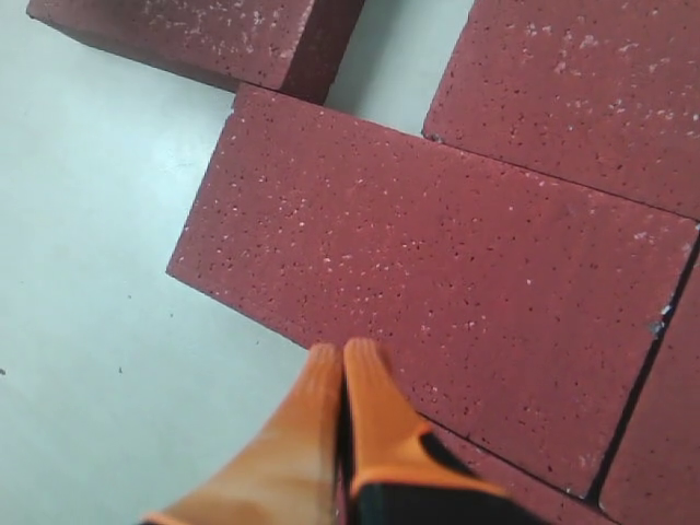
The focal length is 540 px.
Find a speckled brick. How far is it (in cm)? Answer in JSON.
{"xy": [516, 287], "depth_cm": 23.8}
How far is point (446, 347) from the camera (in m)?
0.247
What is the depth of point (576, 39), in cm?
24.4
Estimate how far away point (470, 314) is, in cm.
24.5
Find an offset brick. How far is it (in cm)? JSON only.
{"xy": [652, 486], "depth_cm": 20.7}
